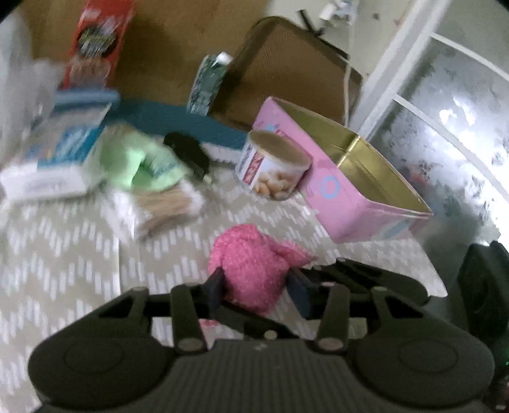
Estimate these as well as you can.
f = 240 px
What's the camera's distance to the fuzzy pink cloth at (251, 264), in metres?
0.133 metres
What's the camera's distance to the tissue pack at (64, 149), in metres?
0.128 metres
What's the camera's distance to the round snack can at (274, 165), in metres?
0.258 metres
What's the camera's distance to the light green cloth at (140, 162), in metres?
0.175 metres
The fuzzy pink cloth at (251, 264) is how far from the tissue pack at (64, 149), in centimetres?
16.5 centimetres
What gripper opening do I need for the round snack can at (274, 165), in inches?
3.0 inches
